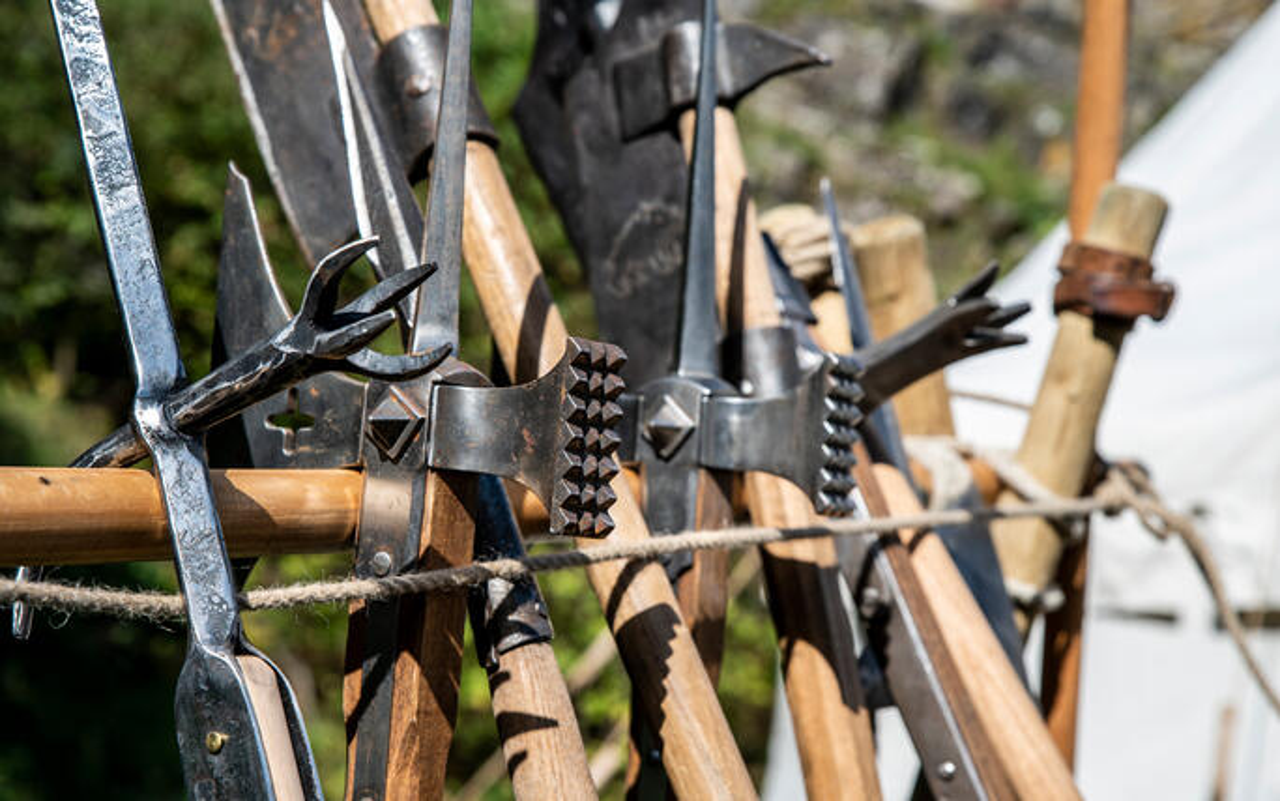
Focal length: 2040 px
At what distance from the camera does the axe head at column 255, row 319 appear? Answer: Roughly 113 cm
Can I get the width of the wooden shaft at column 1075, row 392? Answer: Roughly 5 cm
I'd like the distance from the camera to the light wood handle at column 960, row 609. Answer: Roughly 136 cm
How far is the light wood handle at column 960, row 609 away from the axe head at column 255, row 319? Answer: Roughly 52 cm
